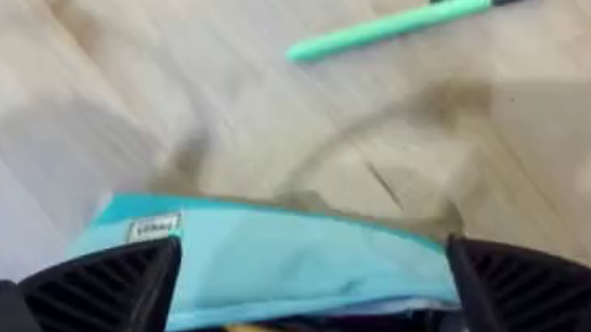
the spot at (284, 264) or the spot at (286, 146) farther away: the spot at (286, 146)
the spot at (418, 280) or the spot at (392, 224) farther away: the spot at (392, 224)
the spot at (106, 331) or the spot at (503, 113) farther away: the spot at (503, 113)
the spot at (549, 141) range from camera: 0.323 meters
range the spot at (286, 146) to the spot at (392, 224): 0.077 meters
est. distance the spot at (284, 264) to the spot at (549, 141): 0.159 meters
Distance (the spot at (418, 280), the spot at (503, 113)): 0.113 meters
